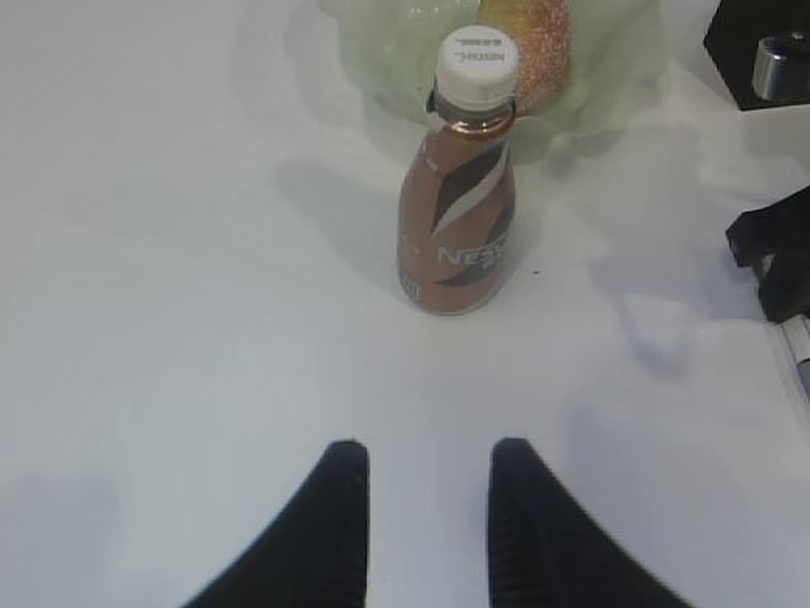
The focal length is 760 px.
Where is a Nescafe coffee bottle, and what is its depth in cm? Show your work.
Location: (456, 198)
Edges: (411, 167), (512, 173)
Apparent size = sqrt((512 - 411)**2 + (173 - 167)**2) = 101 px
True size ~ 4.6 cm
Depth = focal length * true size / apparent size = 760 * 4.6 / 101 = 34.6 cm
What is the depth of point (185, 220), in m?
0.455
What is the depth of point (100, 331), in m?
0.414
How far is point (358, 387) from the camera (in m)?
0.401
